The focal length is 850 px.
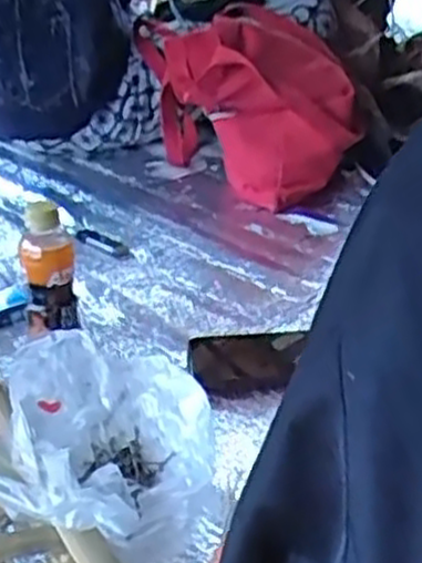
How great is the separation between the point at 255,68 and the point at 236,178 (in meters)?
0.149

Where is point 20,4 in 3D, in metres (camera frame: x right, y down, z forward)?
(-0.253, -0.367, 1.193)

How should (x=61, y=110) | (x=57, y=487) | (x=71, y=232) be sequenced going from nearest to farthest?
(x=57, y=487) → (x=71, y=232) → (x=61, y=110)

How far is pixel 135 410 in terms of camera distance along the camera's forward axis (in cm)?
71.9

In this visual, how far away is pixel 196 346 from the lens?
83.4 cm

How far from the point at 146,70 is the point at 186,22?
0.094 m

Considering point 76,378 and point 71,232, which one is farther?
point 71,232

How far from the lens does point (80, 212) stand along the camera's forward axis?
1.143m

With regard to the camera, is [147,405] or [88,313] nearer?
[147,405]

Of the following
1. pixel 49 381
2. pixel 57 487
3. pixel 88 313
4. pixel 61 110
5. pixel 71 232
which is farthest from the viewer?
pixel 61 110

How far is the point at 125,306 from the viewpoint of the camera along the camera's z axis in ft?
2.955

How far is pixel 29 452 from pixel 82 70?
2.488 feet

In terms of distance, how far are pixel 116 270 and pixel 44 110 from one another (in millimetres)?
415

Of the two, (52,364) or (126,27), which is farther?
(126,27)

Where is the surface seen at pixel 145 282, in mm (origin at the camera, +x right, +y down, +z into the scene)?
(-73, 2, 969)

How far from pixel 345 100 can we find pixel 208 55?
0.186 metres

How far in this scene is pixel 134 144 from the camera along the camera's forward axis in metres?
1.340

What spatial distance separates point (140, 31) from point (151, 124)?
5.25 inches

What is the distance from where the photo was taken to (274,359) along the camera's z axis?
0.851 metres

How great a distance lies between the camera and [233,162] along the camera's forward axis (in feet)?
3.800

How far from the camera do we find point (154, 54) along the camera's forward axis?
126.7 cm

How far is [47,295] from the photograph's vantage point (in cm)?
80.5

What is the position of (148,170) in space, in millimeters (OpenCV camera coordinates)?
(-91, -163, 1287)
